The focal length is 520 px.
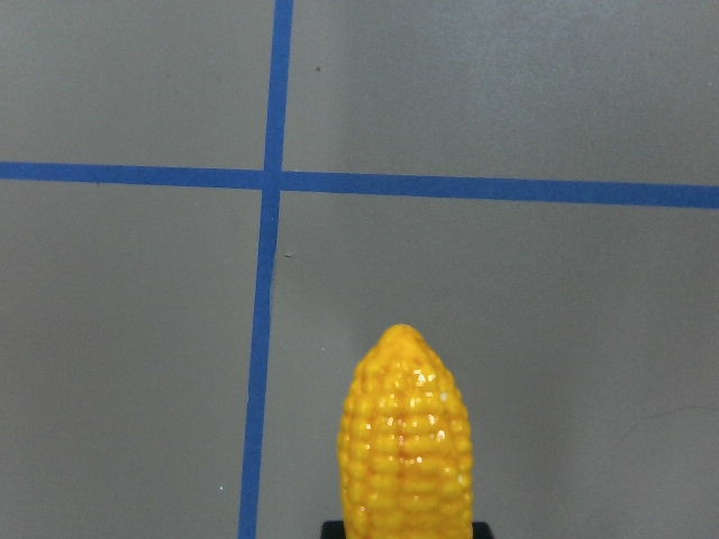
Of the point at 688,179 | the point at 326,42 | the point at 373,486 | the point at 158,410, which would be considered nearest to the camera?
the point at 373,486

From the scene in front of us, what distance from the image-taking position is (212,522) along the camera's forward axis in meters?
0.279

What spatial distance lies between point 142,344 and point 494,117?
0.221 meters

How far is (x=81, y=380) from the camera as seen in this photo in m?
0.295

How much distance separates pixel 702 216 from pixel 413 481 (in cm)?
18.6

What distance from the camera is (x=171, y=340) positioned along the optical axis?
0.928 ft

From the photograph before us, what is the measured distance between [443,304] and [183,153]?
160 mm

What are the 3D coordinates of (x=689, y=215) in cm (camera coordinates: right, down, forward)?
(14.8, -2.4, 23.2)

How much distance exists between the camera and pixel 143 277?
28.6cm

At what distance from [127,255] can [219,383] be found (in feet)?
0.289

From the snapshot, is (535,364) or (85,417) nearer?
(535,364)

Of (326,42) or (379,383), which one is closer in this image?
(379,383)

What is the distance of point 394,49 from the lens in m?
0.257

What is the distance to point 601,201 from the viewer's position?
9.42 inches

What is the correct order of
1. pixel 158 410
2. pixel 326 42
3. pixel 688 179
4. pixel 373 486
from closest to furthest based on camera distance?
pixel 373 486 < pixel 688 179 < pixel 326 42 < pixel 158 410

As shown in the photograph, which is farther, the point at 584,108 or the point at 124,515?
the point at 124,515

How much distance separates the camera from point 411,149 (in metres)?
0.256

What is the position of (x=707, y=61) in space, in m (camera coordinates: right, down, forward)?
(0.155, -0.092, 0.230)

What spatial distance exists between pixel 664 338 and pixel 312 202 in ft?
0.584

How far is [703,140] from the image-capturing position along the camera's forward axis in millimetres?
231

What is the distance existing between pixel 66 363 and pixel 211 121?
0.161m

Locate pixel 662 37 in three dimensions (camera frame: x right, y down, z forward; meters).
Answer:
(0.137, -0.104, 0.233)

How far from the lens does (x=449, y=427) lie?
0.468 ft
